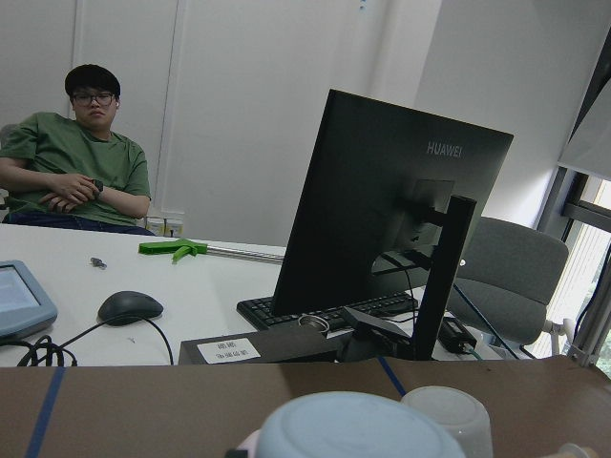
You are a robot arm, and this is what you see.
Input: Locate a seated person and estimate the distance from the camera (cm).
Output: [75, 162], 163 cm
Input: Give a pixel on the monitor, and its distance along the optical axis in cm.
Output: [382, 219], 67 cm
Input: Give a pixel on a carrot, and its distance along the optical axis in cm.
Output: Not in view
